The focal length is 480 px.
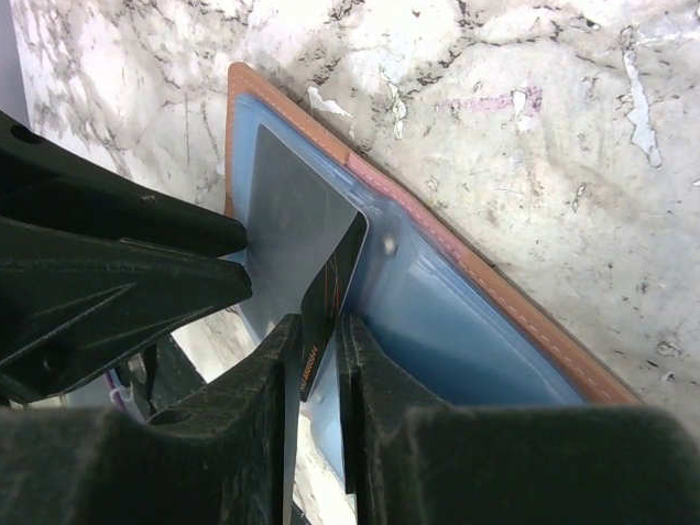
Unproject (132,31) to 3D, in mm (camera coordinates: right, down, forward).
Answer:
(-111, -118, 240)

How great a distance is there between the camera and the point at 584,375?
0.10 meters

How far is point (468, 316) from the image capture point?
0.367 ft

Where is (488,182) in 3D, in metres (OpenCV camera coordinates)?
(0.031, -0.018, 0.107)

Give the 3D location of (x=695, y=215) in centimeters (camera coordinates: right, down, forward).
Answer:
(5.7, -0.8, 7.9)

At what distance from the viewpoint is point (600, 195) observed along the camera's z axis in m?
0.09

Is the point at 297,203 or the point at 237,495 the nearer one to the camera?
the point at 237,495

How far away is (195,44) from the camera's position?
19.5 centimetres

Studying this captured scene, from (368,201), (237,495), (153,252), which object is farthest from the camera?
(153,252)

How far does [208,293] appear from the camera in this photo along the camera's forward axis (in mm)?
158

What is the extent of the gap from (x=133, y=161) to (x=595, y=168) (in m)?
0.26

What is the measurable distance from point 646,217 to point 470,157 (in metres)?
0.04

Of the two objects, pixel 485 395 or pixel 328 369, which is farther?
pixel 328 369

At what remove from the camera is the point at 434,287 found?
0.12 meters

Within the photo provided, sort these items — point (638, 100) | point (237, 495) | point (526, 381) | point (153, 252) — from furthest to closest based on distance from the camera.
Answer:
point (153, 252), point (526, 381), point (638, 100), point (237, 495)

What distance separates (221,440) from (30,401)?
0.14 m

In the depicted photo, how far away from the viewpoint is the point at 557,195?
96 millimetres

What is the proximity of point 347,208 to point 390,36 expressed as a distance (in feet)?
0.15

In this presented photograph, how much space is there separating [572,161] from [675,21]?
0.087 ft

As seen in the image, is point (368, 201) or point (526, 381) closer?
point (526, 381)

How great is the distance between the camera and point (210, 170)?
208 millimetres

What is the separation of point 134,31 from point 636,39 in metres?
0.24

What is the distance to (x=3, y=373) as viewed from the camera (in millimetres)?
146
